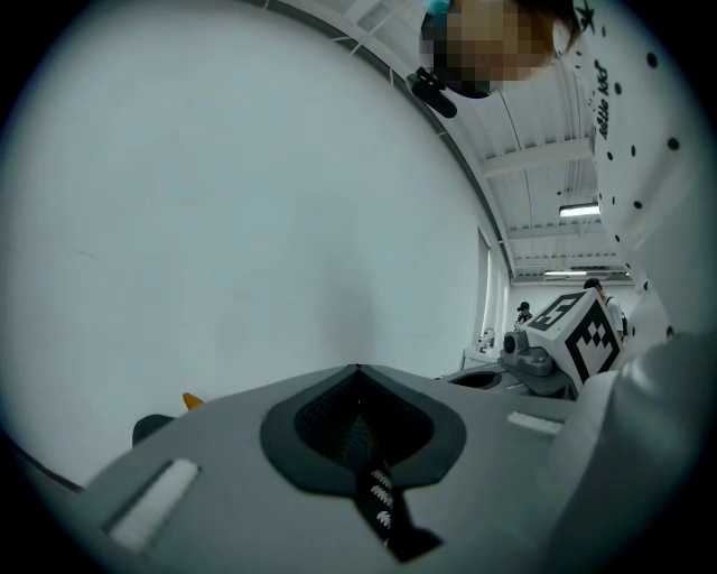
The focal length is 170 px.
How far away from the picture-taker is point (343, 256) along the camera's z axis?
569mm

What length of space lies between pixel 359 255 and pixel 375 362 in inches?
17.22

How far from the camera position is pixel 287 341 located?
445 millimetres

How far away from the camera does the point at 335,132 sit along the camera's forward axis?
1.764 ft

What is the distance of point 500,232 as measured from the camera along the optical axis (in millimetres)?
2389

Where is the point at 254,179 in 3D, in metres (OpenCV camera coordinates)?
(-0.289, -0.294, 0.381)

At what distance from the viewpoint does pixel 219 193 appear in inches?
12.84

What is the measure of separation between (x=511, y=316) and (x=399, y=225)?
5597mm

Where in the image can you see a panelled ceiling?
(538, 123)

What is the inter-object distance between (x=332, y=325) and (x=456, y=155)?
2.101 m

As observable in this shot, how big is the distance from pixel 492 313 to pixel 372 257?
10.278ft

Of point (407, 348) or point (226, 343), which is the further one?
point (407, 348)

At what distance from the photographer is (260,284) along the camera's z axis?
1.326ft

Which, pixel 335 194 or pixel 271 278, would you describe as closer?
pixel 271 278

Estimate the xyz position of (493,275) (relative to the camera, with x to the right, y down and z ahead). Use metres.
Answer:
(2.535, -0.197, 2.708)

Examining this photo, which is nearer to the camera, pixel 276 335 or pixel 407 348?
pixel 276 335

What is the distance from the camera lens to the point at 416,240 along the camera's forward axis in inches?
33.18

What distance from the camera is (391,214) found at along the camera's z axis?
728 mm
